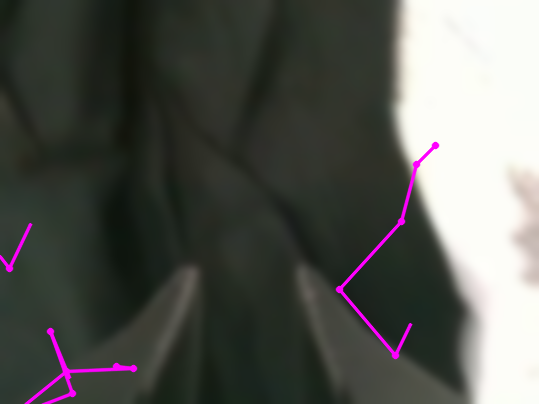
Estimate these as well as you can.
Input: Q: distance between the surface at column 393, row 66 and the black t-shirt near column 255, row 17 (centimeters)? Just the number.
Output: 5.4
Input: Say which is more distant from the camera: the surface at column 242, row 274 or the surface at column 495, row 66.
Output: surface at column 242, row 274
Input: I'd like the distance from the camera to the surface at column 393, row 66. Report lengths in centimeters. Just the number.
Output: 23.3
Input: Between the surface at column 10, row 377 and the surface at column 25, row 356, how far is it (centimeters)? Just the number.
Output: 1.3
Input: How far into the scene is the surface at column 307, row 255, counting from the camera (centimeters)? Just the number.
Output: 24.7
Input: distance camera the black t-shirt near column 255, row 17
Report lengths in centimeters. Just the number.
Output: 25.5
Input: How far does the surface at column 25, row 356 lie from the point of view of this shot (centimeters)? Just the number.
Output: 28.3
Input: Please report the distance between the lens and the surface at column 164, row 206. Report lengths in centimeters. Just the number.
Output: 27.0
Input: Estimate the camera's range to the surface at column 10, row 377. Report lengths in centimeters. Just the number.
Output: 28.8
